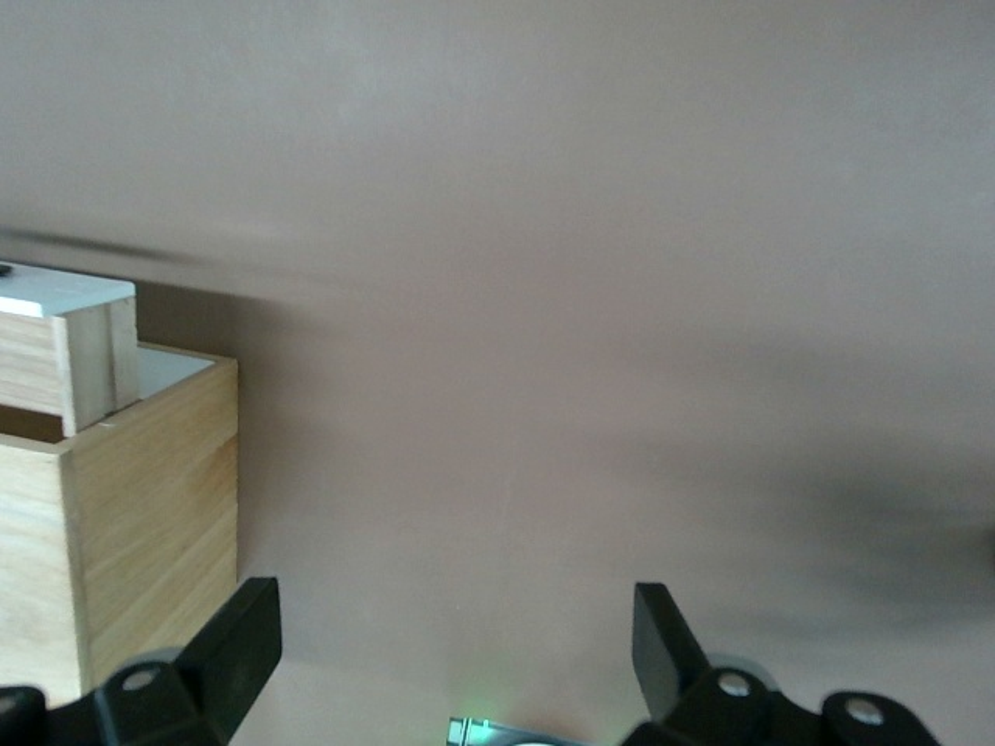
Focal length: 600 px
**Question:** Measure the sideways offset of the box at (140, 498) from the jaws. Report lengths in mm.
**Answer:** The TCP must translate sideways to align with the box at (140, 498), by 253 millimeters left.

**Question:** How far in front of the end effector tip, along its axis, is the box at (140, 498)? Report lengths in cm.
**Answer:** Counting only the direction the gripper points, the box at (140, 498) is ahead of the jaw tips by 27.5 centimeters.

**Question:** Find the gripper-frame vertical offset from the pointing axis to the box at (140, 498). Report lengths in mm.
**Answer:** The TCP, moving up or down in the gripper's frame to center on the box at (140, 498), needs to go 63 millimeters down.

